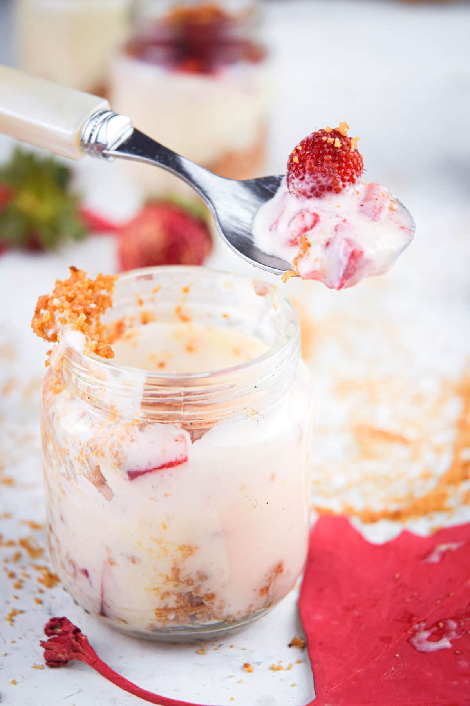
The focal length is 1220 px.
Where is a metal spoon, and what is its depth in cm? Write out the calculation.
Location: (203, 181)
Edges: (90, 117), (289, 264)
Size in the image = sqrt((289 - 90)^2 + (264 - 117)^2) = 247 px
True size: about 5.9 cm
Depth = focal length * true size / size in the image = 1220 * 5.9 / 247 = 29.1 cm
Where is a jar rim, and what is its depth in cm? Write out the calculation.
Location: (200, 384)
Edges: (65, 377), (297, 329)
Size in the image = sqrt((297 - 65)^2 + (377 - 329)^2) = 237 px
True size: about 5.4 cm
Depth = focal length * true size / size in the image = 1220 * 5.4 / 237 = 27.8 cm
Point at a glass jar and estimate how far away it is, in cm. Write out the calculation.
Location: (179, 464)
Edges: (157, 637), (205, 270)
Size in the image = sqrt((205 - 157)^2 + (637 - 270)^2) = 370 px
True size: about 8.5 cm
Depth = focal length * true size / size in the image = 1220 * 8.5 / 370 = 28.0 cm
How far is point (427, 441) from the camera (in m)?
0.376
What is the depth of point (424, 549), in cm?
32.3
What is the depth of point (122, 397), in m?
0.272
